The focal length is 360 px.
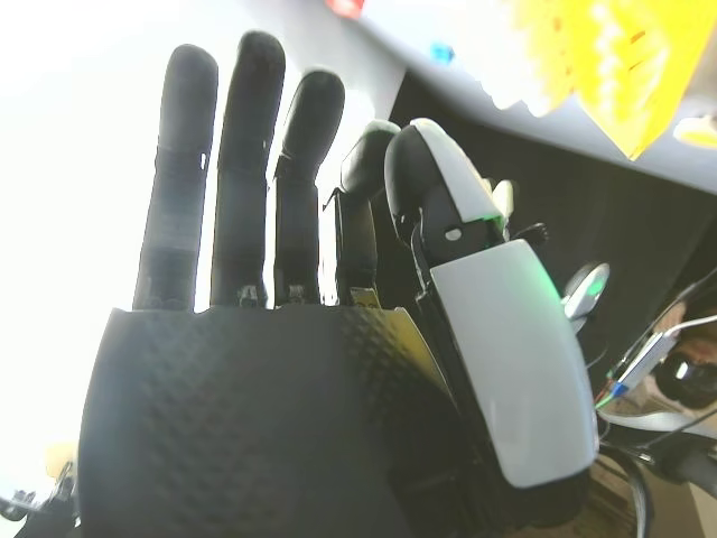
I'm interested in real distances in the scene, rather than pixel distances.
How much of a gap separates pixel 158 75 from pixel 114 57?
4.3cm

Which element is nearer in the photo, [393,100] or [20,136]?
[20,136]

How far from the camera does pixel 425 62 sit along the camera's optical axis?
1.623ft

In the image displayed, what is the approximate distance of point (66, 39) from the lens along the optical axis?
28.2cm

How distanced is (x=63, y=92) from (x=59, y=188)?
0.087 meters

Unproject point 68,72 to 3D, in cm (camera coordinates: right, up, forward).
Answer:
(-25.6, 19.1, 29.4)

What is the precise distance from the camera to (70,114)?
12.22 inches

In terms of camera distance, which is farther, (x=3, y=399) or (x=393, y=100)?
(x=393, y=100)

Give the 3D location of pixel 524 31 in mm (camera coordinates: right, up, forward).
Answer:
(119, 186, 248)

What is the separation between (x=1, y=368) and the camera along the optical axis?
1.092 feet

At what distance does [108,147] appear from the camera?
13.57 inches

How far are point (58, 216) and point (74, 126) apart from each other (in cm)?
8.8

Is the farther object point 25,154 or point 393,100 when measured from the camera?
point 393,100

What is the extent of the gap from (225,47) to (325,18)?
14.9 cm

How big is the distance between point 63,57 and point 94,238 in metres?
0.165

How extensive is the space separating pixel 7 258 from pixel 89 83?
0.179m

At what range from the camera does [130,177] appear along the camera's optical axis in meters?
0.367

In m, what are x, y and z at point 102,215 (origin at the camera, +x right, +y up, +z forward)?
(-0.268, 0.076, 0.360)

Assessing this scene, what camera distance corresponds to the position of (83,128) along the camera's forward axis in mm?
323

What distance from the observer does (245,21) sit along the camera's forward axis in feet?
1.261

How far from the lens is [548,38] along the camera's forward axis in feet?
0.855
